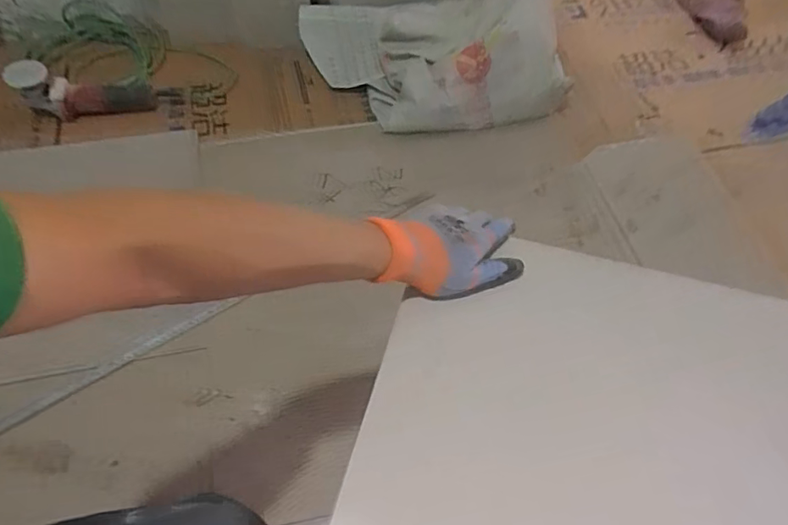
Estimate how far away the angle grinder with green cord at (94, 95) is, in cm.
117.5
